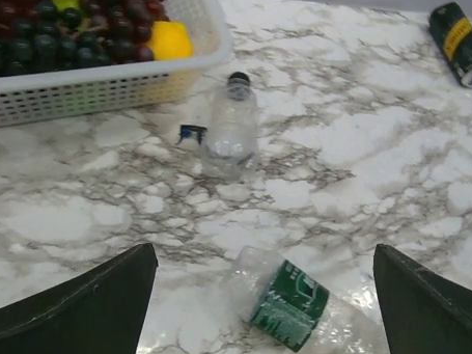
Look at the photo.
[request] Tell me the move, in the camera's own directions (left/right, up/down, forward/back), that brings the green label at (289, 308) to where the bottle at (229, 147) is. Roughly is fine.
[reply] Left 2 in / up 6 in / forward 2 in
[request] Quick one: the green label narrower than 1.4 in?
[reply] No
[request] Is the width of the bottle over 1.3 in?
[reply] Yes
